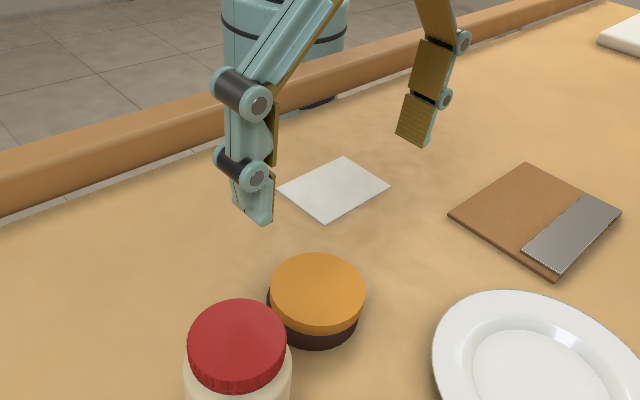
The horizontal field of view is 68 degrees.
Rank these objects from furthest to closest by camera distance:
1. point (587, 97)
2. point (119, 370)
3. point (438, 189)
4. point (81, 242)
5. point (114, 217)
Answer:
point (587, 97), point (438, 189), point (114, 217), point (81, 242), point (119, 370)

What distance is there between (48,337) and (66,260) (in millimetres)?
103

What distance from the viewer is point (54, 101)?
2554 millimetres

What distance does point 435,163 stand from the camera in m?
0.767

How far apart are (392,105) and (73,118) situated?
2.083 meters

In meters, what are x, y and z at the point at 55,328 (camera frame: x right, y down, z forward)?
(-0.260, 0.126, 0.470)

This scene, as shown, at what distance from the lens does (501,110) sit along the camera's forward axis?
938 mm

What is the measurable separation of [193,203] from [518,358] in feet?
1.405

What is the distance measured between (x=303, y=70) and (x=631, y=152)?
0.604m

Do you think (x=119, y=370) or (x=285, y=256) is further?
(x=285, y=256)

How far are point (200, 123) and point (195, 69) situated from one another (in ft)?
8.155

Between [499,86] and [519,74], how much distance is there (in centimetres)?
10.3

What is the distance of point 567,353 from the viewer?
0.498 meters

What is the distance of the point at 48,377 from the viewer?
43.1 centimetres

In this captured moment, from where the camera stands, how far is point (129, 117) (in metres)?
0.675

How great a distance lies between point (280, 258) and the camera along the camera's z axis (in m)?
0.572

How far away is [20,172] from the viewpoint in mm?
564

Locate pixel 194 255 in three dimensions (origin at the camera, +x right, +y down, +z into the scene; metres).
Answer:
(-0.148, 0.065, 0.563)

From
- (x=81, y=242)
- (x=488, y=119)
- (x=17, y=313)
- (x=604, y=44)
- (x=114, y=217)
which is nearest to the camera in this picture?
(x=17, y=313)

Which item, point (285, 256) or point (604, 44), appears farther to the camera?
point (604, 44)

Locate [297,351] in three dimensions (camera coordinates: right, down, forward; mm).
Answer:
(-22, 150, 476)

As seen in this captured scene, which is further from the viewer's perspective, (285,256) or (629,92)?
(629,92)

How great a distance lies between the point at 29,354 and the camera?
0.446m
